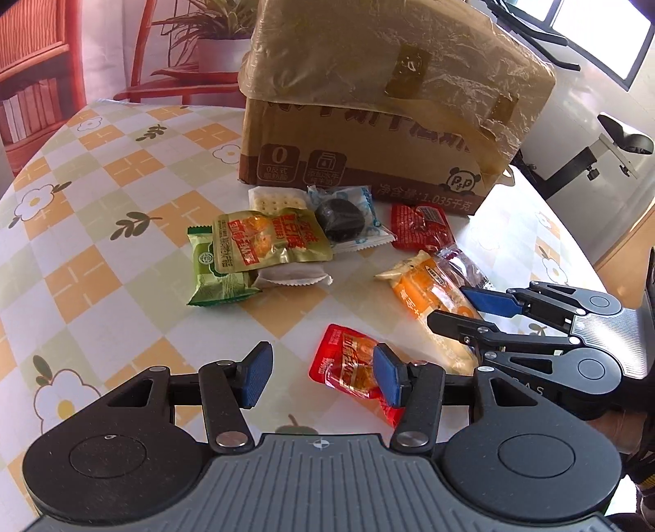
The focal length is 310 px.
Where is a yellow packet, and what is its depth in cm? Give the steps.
Location: (249, 239)
Opposite edges: (214, 245), (322, 230)
Apparent size = √((322 - 214)² + (245 - 230)²) = 109 px
Real size ≈ 8.4 cm
Depth = focal length · real size / apparent size = 310 · 8.4 / 109 = 23.9 cm
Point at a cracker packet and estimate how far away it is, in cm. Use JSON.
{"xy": [215, 289], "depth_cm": 19.6}
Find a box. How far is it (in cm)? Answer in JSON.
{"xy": [299, 146], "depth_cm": 25.5}
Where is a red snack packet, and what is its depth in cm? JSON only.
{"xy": [421, 226], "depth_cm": 29.3}
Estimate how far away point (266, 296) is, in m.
0.222
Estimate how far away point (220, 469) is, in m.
0.050
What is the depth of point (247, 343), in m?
0.196
